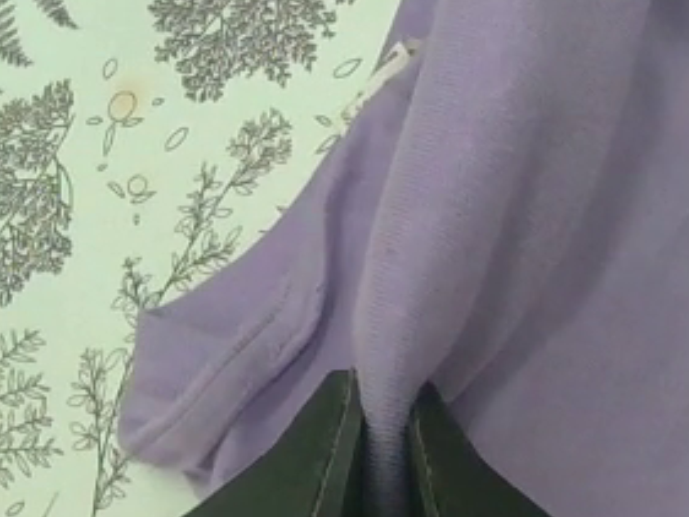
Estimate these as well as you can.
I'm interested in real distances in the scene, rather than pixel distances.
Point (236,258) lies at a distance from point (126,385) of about 0.04 meters.
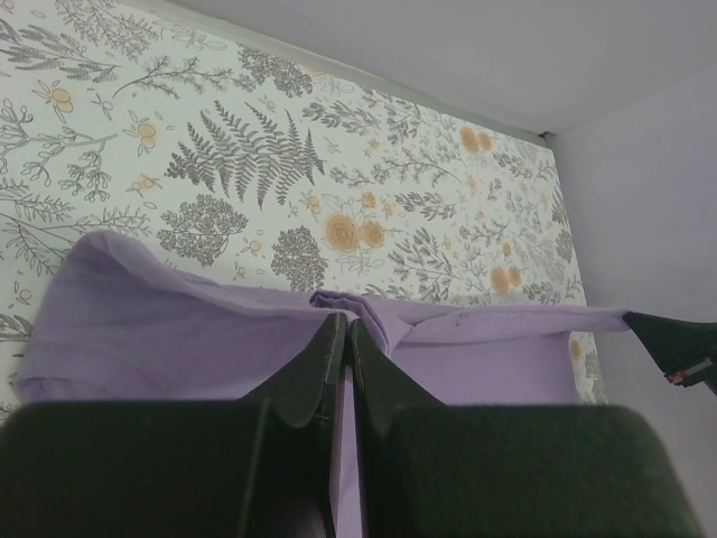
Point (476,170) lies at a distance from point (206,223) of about 0.40 meters.
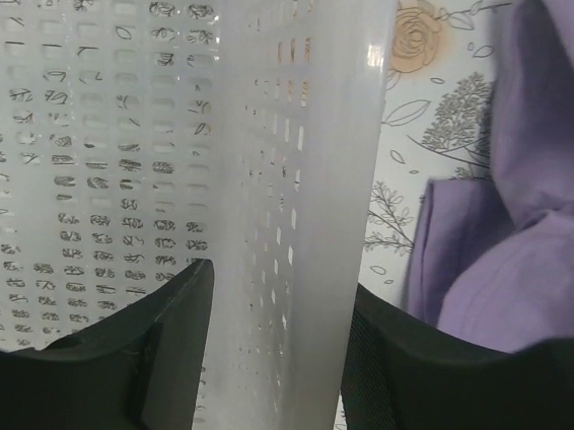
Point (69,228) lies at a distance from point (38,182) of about 0.03 meters.
